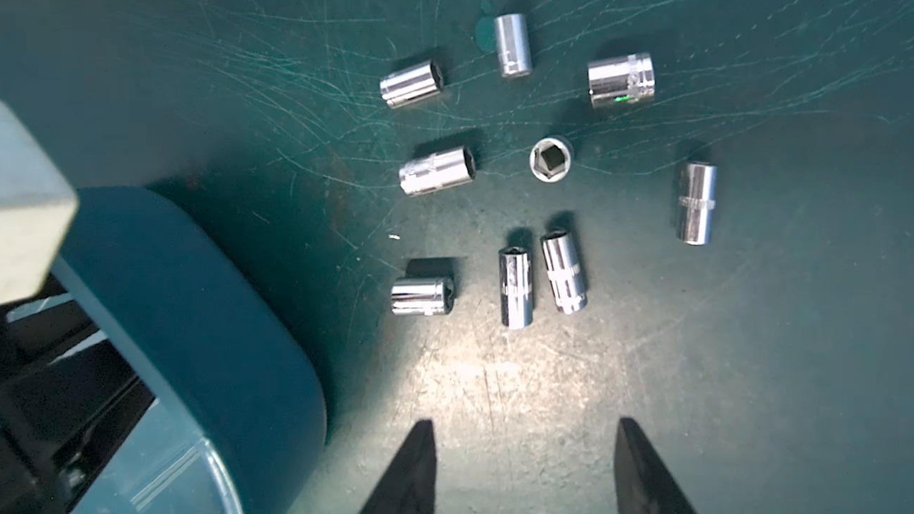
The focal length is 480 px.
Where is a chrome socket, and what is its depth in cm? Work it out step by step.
Location: (440, 170)
Endpoints: (399, 181), (473, 162)
Size in the image = √((473 - 399)² + (181 - 162)²) = 76 px
Actual size ≈ 2.8 cm
Depth = focal length · actual size / size in the image = 480 · 2.8 / 76 = 17.7 cm
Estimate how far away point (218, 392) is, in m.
0.147
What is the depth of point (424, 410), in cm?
19.7
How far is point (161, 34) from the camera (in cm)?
19.7
